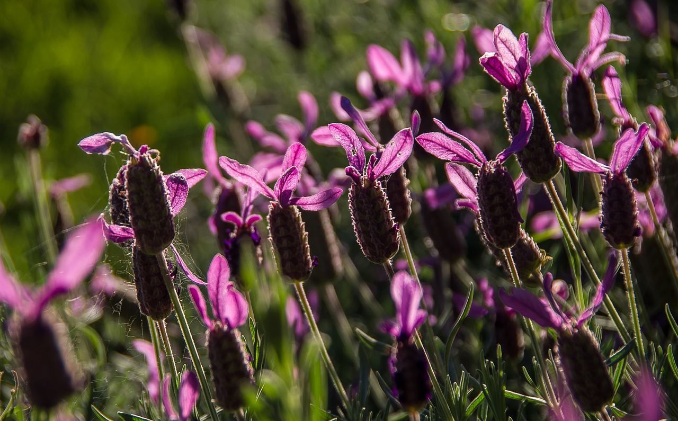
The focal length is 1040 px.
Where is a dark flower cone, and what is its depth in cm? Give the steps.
Pixel: (148, 205)
Endpoints: (140, 155), (157, 253)
Size in pixels = √((157 - 140)² + (253 - 155)²) = 99 px
Physical size ≈ 2.4 cm
Distance from the camera = focal length · physical size / size in pixels = 1040 · 2.4 / 99 = 25.2 cm
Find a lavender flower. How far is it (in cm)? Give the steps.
Pixel: (225, 334)
Endpoints: (215, 256), (234, 409)
Size in pixels = √((234 - 215)² + (409 - 256)²) = 154 px
Physical size ≈ 3.9 cm
Distance from the camera = focal length · physical size / size in pixels = 1040 · 3.9 / 154 = 26.3 cm
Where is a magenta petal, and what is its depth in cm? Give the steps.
Pixel: (74, 261)
Endpoints: (38, 309), (100, 223)
Size in pixels = √((100 - 38)² + (309 - 223)²) = 106 px
Physical size ≈ 2.1 cm
Distance from the camera = focal length · physical size / size in pixels = 1040 · 2.1 / 106 = 20.6 cm
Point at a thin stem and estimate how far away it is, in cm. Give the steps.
Pixel: (188, 337)
Endpoints: (159, 253), (216, 420)
Size in pixels = √((216 - 159)² + (420 - 253)²) = 176 px
Physical size ≈ 4.3 cm
Distance from the camera = focal length · physical size / size in pixels = 1040 · 4.3 / 176 = 25.4 cm
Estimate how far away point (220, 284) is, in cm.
27.4
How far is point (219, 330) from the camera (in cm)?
26.4
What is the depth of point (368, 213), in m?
0.269
